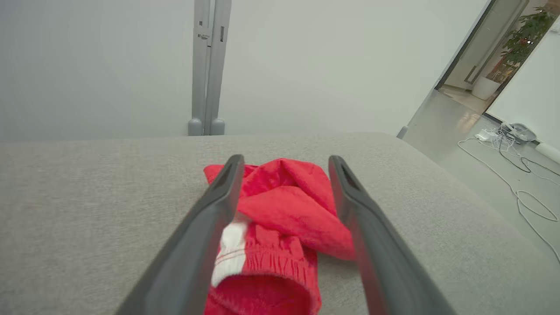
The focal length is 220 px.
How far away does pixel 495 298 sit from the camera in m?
0.263

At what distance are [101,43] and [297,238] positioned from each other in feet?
1.879

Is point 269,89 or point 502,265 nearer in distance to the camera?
point 502,265

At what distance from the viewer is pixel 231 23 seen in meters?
0.520

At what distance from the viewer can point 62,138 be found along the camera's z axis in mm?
524

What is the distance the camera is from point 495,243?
0.352 meters

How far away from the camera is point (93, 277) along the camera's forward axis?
16.7 cm

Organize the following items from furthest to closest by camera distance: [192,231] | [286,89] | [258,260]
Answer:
[286,89]
[258,260]
[192,231]

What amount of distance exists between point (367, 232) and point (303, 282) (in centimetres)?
10.1

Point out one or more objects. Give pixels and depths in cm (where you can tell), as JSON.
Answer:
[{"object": "smooth grey floor", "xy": [455, 127], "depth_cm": 207.9}, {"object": "potted plant", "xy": [523, 39]}]

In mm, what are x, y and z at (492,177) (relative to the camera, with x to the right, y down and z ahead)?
(1446, 206, 1405)

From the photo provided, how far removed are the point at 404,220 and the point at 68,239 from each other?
41.7 centimetres

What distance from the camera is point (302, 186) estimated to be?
0.219 m

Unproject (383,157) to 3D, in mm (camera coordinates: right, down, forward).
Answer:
(236, 21, 489)

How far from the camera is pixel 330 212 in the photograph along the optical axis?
208 mm

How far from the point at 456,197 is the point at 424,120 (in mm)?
1883

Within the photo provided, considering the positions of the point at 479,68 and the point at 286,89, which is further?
the point at 479,68

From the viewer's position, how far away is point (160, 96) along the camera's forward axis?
55.9 cm
